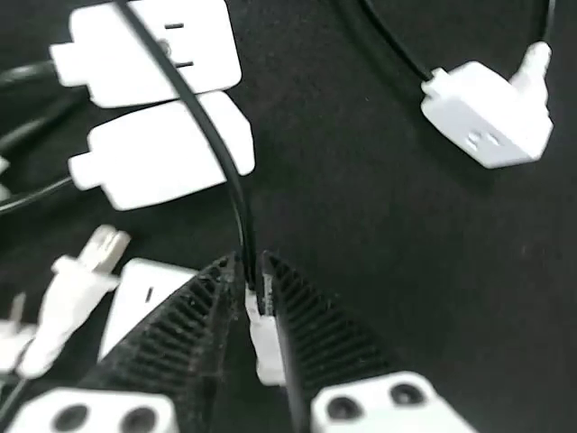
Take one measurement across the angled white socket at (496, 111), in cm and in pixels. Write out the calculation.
True span ≈ 5.2 cm
Edge pixels: (436, 127), (548, 98)
Span in the image = sqrt((548 - 436)^2 + (127 - 98)^2) = 116 px
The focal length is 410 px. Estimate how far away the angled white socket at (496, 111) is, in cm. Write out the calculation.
Distance = focal length * true span / span in the image = 410 * 5.2 / 116 = 18.4 cm
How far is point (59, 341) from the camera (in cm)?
13.9
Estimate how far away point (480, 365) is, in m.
0.207
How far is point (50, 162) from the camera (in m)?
0.146
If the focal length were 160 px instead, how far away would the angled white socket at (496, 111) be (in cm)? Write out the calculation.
Distance = focal length * true span / span in the image = 160 * 5.2 / 116 = 7.2 cm
